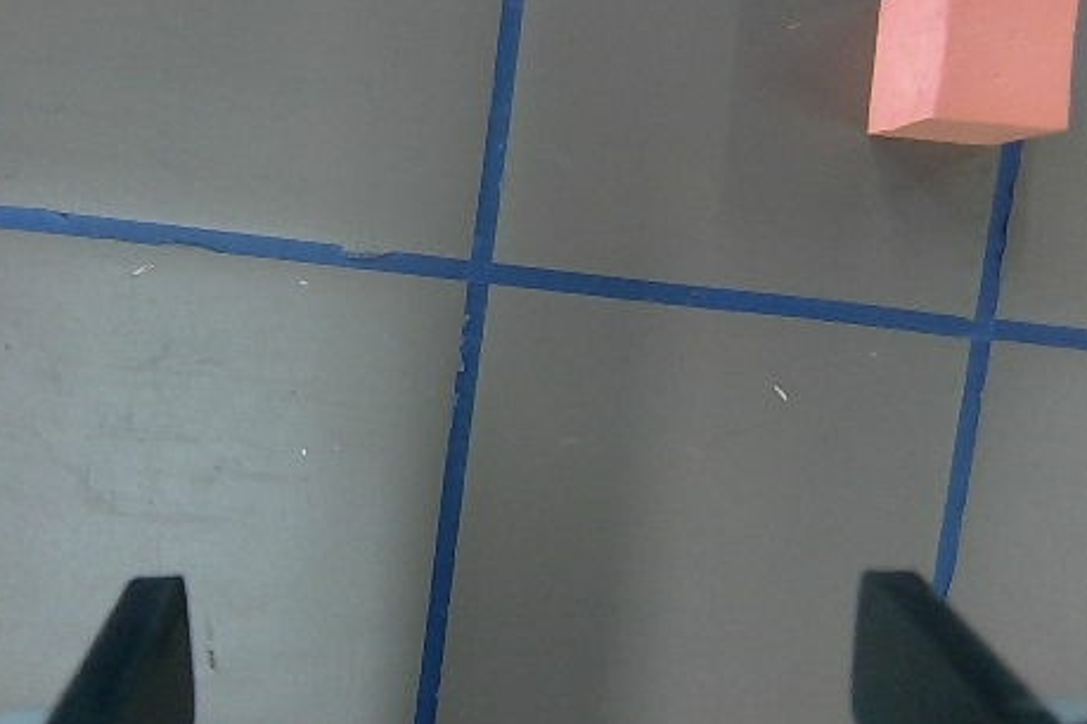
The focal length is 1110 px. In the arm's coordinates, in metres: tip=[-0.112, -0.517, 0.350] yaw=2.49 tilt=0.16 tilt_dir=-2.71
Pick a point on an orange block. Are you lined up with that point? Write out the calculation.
Orange block: pixel (976, 39)
Where the gripper would land: (426, 367)
Gap right in the image ≈ 0.224 m
Gap up in the image ≈ 0.135 m
Image right, in the arm's axes = (cos(yaw), sin(yaw)) = (cos(2.49), sin(2.49)) = (-0.795, 0.606)
Image up, in the arm's axes = (-sin(yaw), cos(yaw)) = (-0.606, -0.795)
Move = gap right × image right + gap up × image up = 0.224 × (-0.795, 0.606) + 0.135 × (-0.606, -0.795) = (-0.260, 0.028) m
Goal = tip + move = (-0.112, -0.517) + (-0.260, 0.028) = (-0.372, -0.489) m
Length of the move = √((-0.260)² + 0.028²) = 0.262 m
Lined up (within 0.02 m)? 0.262 ≥ 0.02, so no
